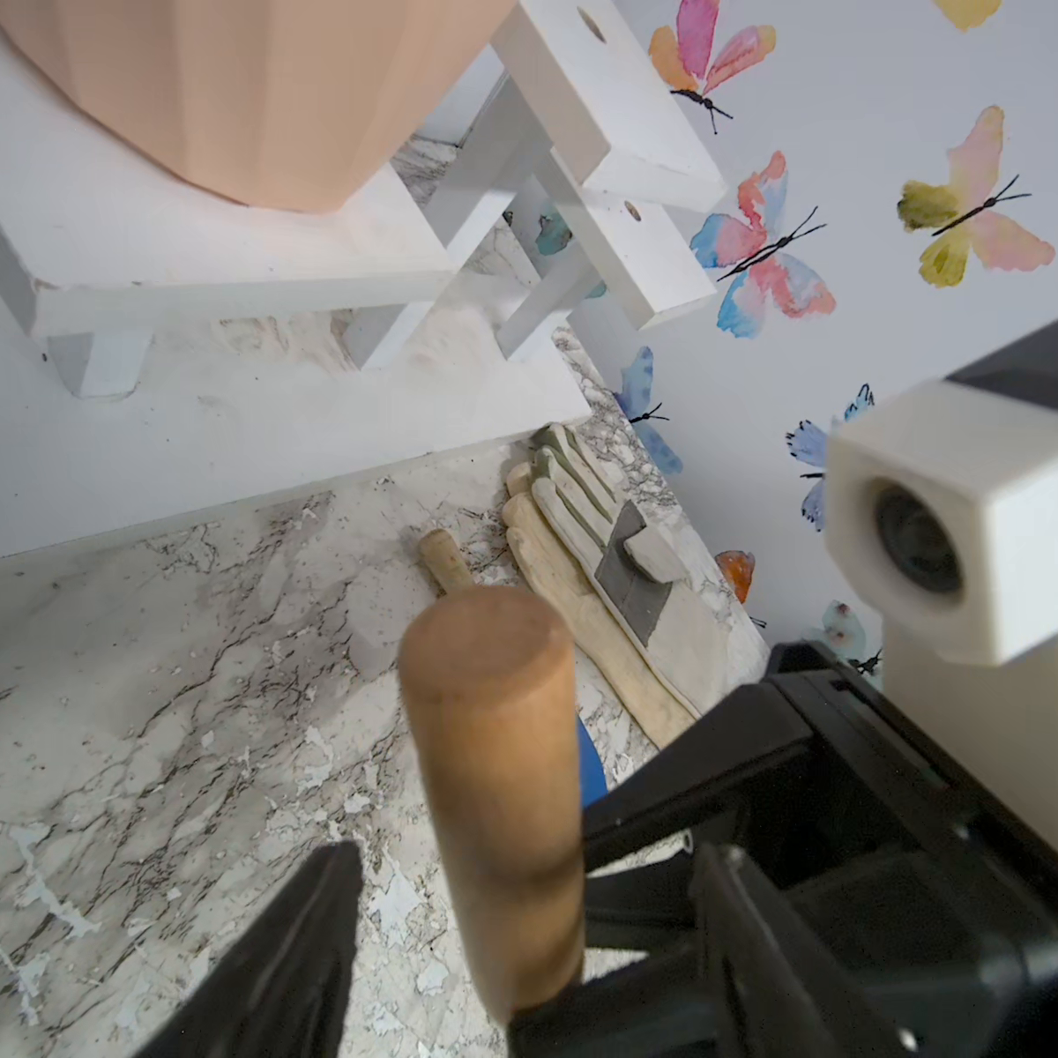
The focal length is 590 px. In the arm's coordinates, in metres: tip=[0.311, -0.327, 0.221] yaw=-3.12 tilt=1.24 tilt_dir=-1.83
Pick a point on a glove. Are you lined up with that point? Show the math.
Glove: at (595, 548)
Spot straight below the gripper: (173, 971)
Offset right in the picture ≈ 0.222 m
Offset up in the picture ≈ 0.277 m
Picture right, in the arm's axes = (cos(yaw), sin(yaw)) = (cos(-3.12), sin(-3.12)) = (-1.000, -0.022)
Picture up, in the arm's axes = (-sin(yaw), cos(yaw)) = (0.022, -1.000)
Move = offset right × picture right + offset up × picture up = 0.222 × (-1.000, -0.022) + 0.277 × (0.022, -1.000) = (-0.216, -0.282) m
New position = tip + move = (0.311, -0.327) + (-0.216, -0.282) = (0.095, -0.609) m
Distance to move = √((-0.216)² + (-0.282)²) = 0.355 m
Lined up (within 0.02 m)? 0.355 ≥ 0.02, so no
